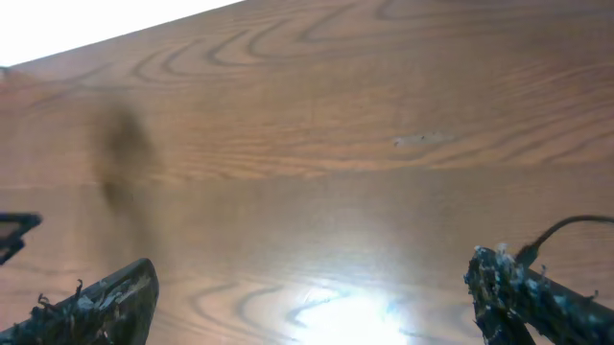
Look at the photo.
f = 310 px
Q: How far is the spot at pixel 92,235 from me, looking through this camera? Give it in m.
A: It's roughly 0.671 m from the lens.
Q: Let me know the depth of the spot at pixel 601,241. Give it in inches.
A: The depth is 14.6 in.
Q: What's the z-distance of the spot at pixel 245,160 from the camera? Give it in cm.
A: I'd say 55.7 cm.
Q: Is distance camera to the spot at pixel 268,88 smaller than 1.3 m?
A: yes
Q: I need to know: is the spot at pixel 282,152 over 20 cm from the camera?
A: yes
